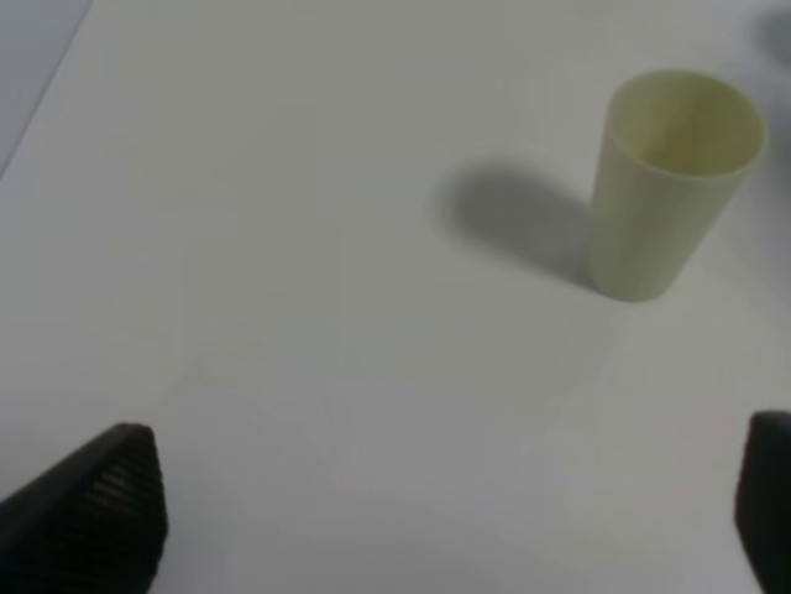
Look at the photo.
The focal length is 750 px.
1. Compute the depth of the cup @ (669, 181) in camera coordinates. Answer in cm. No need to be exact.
30 cm
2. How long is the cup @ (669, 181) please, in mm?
108 mm
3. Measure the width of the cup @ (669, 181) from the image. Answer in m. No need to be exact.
0.06 m
